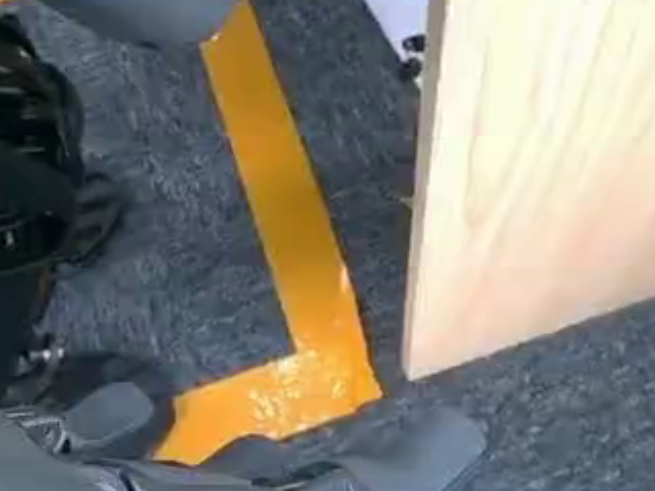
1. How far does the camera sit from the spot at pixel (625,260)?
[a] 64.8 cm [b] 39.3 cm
[a]
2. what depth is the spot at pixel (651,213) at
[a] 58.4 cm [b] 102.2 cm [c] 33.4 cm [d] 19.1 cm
[a]
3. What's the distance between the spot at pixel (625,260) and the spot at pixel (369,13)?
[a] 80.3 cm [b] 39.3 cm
[b]
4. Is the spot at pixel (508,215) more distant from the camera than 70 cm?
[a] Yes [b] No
[b]
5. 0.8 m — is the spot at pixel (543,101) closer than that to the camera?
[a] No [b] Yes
[b]
